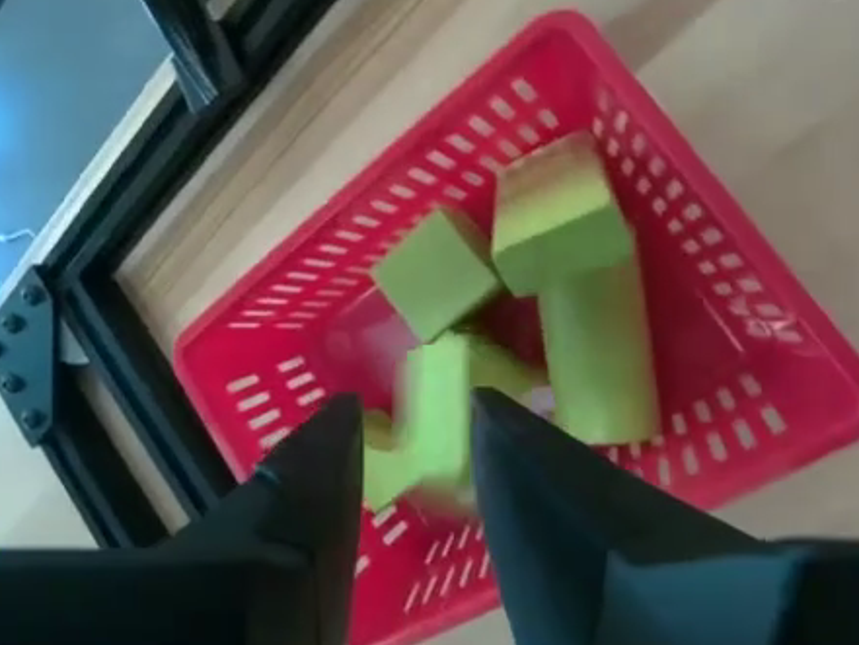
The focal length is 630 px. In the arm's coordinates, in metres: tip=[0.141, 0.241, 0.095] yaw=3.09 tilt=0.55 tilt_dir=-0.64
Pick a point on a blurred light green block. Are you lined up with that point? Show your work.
Blurred light green block: pixel (433, 414)
Where the gripper would land: (543, 354)
Error right in the picture ≈ -0.023 m
Error up in the picture ≈ -0.014 m
Picture right, in the arm's axes = (cos(yaw), sin(yaw)) = (cos(3.09), sin(3.09)) = (-0.999, 0.052)
Picture up, in the arm's axes = (-sin(yaw), cos(yaw)) = (-0.052, -0.999)
Move = error right × picture right + error up × picture up = -0.023 × (-0.999, 0.052) + (-0.014) × (-0.052, -0.999) = (0.024, 0.013) m
Target = tip + move = (0.141, 0.241) + (0.024, 0.013) = (0.165, 0.254) m
Distance to move = √(0.024² + 0.013²) = 0.027 m
Lined up (within 0.02 m)? 0.027 ≥ 0.02, so no
